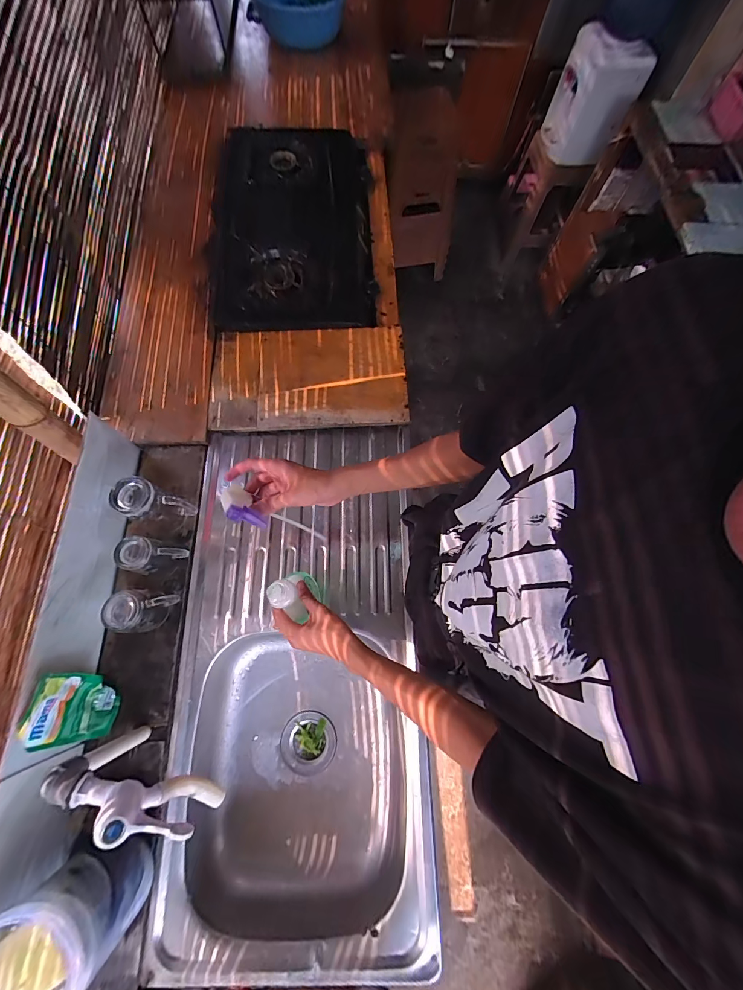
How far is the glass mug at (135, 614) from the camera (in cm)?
58.9
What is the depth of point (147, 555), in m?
0.589
